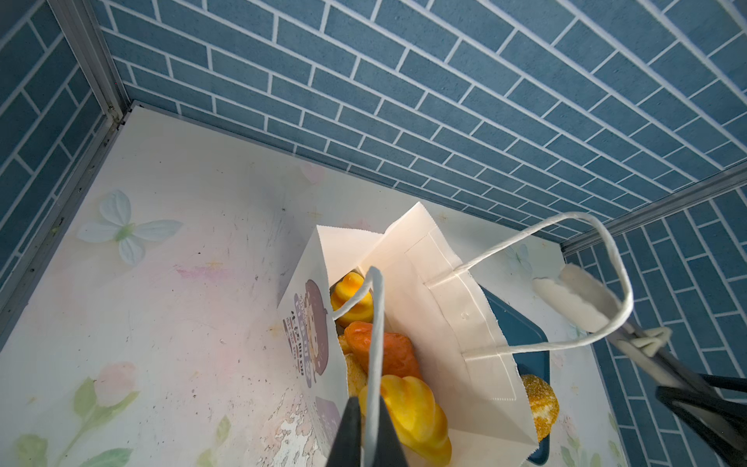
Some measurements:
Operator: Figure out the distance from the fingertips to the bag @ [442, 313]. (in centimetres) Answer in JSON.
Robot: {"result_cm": 18.3}
